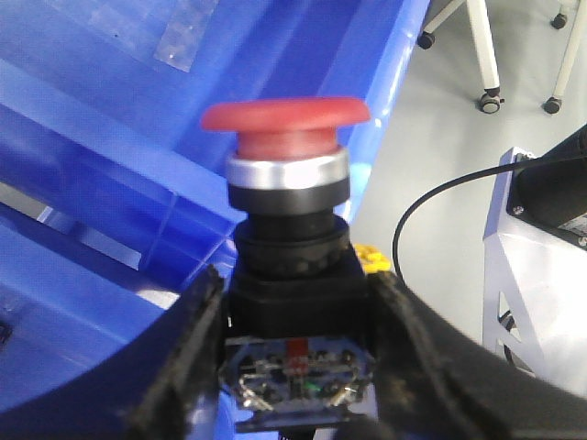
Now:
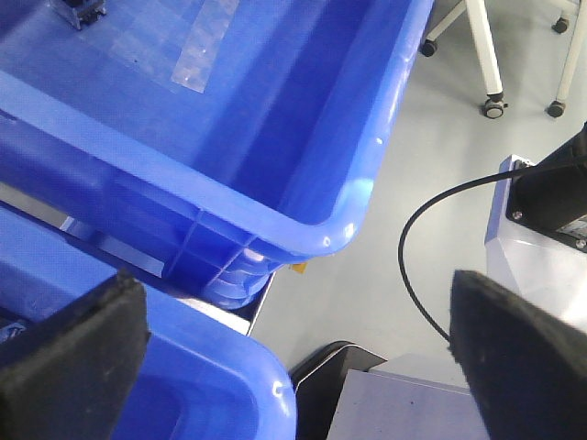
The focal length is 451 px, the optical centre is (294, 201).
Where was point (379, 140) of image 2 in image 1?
[378, 122]
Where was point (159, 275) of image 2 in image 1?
[136, 267]
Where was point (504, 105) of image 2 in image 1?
[501, 100]
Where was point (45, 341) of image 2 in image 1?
on the gripper
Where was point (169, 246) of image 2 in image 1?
[144, 235]
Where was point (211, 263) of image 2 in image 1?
[190, 255]
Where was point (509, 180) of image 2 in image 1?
[510, 173]
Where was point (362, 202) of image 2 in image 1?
[358, 189]
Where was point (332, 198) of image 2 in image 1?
hidden
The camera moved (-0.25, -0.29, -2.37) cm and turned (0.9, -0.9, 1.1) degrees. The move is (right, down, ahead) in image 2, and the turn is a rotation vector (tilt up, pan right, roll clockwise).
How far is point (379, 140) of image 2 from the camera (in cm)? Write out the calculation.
Same point in image 1: (378, 122)
Lens distortion: small
Corrected for the turn = (378, 122) rotated by (-0.9, 0.9, -1.1) degrees = (384, 127)
Shift in y = 127 - 140 = -13 px
Pixels from centre = 127 - 201 = -74 px
Depth = (focal length * move down - pixels from centre * move ahead) / shift = (451 * (-0.29) - (-74) * (-2.37)) / (-13) = (-130.79 - 175.38) / (-13) = -306.17 / (-13) = 23.6 cm
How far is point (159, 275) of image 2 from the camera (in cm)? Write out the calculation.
Same point in image 1: (136, 267)
Lens distortion: small
Corrected for the turn = (136, 267) rotated by (-0.9, 0.9, -1.1) degrees = (145, 277)
Shift in x = 145 - 159 = -14 px
Pixels from centre = 145 - 294 = -149 px
Depth = (focal length * move right - pixels from centre * move ahead) / shift = (451 * (-0.25) - (-149) * (-2.37)) / (-14) = (-112.75 - 353.13) / (-14) = -465.88 / (-14) = 33.3 cm
